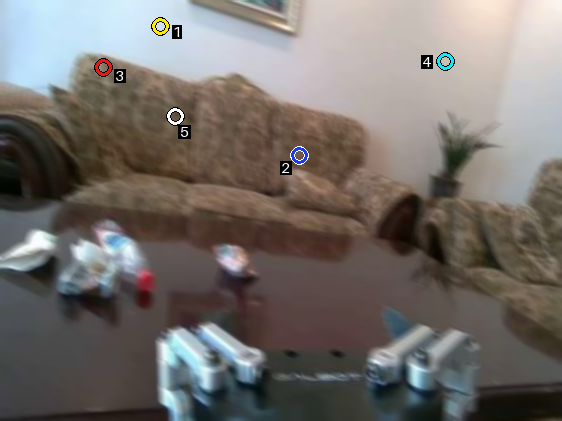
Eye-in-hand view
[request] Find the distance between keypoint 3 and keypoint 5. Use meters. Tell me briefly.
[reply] 0.43 m or so.
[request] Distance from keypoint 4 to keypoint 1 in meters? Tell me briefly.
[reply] Around 2.28 m.
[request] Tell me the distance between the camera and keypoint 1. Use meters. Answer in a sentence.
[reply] The depth is 2.12 m.
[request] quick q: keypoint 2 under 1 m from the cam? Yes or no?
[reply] no
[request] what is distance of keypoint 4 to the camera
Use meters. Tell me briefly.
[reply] Close to 2.62 m.
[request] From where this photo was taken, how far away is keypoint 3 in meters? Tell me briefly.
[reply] Depth: 1.83 m.
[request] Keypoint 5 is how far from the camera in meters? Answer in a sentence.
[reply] That's 1.94 m.
